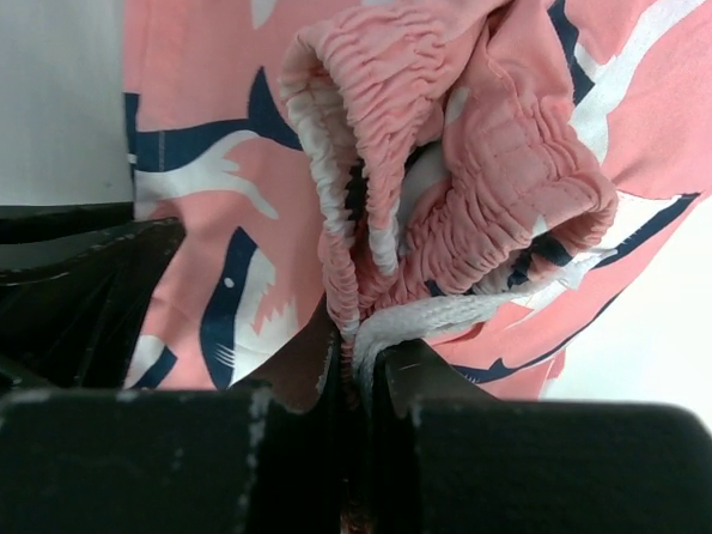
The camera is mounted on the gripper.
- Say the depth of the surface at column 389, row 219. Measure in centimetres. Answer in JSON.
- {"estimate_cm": 10.5}
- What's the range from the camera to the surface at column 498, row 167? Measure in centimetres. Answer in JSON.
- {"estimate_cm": 11.3}
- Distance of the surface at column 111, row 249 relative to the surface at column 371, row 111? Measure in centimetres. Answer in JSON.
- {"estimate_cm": 10.5}
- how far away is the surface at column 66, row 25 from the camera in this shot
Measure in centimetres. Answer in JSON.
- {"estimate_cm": 17.8}
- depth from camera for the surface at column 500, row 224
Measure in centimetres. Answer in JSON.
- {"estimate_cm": 10.9}
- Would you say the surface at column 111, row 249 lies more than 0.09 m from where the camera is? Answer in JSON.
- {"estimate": true}
